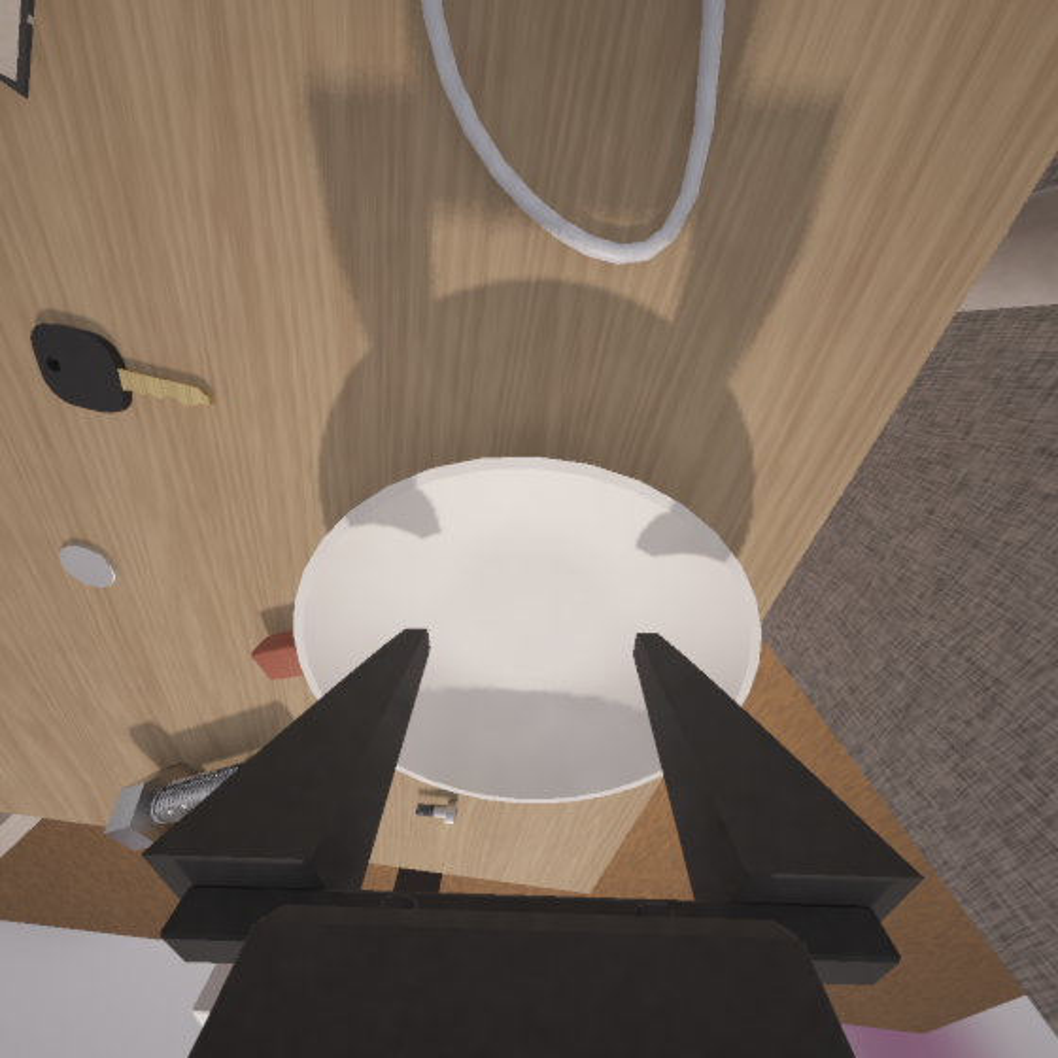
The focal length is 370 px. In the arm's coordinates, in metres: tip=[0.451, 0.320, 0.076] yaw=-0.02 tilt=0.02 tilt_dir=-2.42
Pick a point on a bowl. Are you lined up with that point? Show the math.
Bowl: at (526, 620)
Spot straight below the gripper: (533, 587)
Offset right in the picture: about -0.003 m
Offset up in the picture: about -0.016 m
Picture right, in the arm's axes = (cos(yaw), sin(yaw)) = (cos(-0.02), sin(-0.02)) = (1.000, -0.020)
Picture up, in the arm's axes = (-sin(yaw), cos(yaw)) = (0.020, 1.000)
Move = offset right * picture right + offset up * picture up = -0.003 * (1.000, -0.020) + (-0.016) * (0.020, 1.000) = (-0.003, -0.016) m
Goal = tip + move = (0.451, 0.320) + (-0.003, -0.016) = (0.448, 0.304) m
Distance to move = sqrt((-0.003)^2 + (-0.016)^2) = 0.016 m
Lined up (within 0.02 m)? 0.016 < 0.02, so yes
